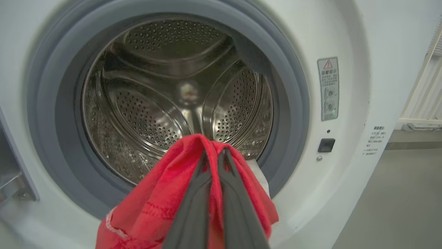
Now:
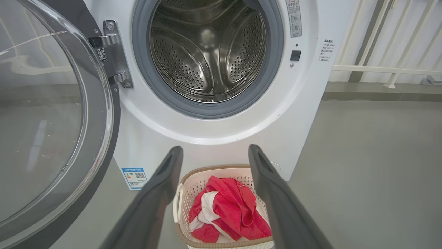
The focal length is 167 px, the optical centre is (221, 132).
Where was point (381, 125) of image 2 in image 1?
[385, 175]
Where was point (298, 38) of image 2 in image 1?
[332, 122]
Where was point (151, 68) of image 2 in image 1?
[69, 167]
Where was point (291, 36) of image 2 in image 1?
[322, 118]
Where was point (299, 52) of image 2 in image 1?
[331, 140]
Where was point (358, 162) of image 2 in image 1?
[378, 236]
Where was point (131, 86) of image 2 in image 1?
[32, 198]
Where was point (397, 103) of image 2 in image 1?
[394, 147]
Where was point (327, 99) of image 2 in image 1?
hidden
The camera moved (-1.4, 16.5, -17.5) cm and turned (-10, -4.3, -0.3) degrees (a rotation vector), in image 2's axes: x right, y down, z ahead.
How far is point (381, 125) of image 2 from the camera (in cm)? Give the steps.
Same point in image 1: (385, 175)
Lens distortion: too large to triangulate
Depth by eye ≈ 117.8 cm
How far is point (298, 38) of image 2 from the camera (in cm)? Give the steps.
Same point in image 1: (332, 122)
Lens distortion: small
Corrected for the turn = (332, 122) rotated by (10, 4.3, 0.3) degrees = (355, 91)
Parallax in x = 355 − 298 = 57 px
Pixels from centre = 355 − 221 = 134 px
Depth = (focal length × move right − pixels from centre × move ahead) / parallax = (167 × (-1.4) − 134 × (-17.5)) / 57 = (-233.8 − (-2345)) / 57 = 2111.2 / 57 = 37.0 cm
